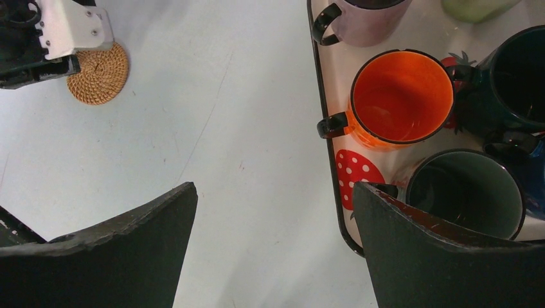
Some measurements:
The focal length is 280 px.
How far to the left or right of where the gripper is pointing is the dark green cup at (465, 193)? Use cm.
My estimate is 20 centimeters right.
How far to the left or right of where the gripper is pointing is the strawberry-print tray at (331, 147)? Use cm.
My estimate is 7 centimeters right.
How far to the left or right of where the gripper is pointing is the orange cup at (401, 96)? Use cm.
My estimate is 15 centimeters right.
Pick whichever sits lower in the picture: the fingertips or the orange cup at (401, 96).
The fingertips are lower in the picture.
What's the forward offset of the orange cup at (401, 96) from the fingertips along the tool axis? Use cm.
17 centimeters or so.
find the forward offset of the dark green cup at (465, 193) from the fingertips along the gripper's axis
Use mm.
It's 72 millimeters.
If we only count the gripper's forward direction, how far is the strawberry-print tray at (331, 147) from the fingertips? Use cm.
Estimated 13 centimeters.
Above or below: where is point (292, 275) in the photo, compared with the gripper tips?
In the photo, point (292, 275) is below the gripper tips.
